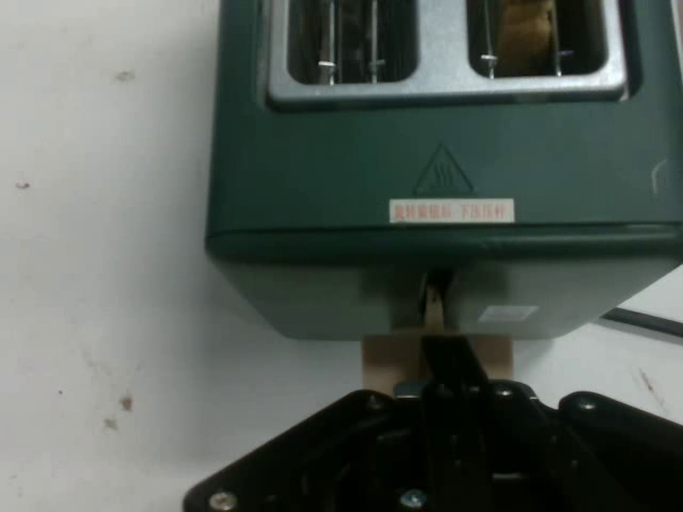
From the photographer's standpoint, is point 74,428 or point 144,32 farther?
point 144,32

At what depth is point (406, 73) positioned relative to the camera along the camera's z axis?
179 millimetres

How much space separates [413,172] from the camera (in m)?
0.166

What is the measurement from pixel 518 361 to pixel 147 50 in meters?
0.270

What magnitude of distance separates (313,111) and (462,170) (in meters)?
0.044

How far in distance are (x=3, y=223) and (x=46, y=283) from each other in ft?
0.145

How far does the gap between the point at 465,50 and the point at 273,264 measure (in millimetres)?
77

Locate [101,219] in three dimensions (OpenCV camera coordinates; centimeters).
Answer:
(-13.2, -2.0, 35.6)

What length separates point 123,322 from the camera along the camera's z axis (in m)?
0.341

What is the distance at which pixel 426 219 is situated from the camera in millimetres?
163

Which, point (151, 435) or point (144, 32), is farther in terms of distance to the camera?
point (144, 32)

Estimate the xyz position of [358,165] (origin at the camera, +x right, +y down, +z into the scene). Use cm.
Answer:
(0.4, -2.3, 16.8)

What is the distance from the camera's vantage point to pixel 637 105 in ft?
0.551

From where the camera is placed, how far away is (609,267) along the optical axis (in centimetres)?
17.0

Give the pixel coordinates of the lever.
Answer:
(435, 360)

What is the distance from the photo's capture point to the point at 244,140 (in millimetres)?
173

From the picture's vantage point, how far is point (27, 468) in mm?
326
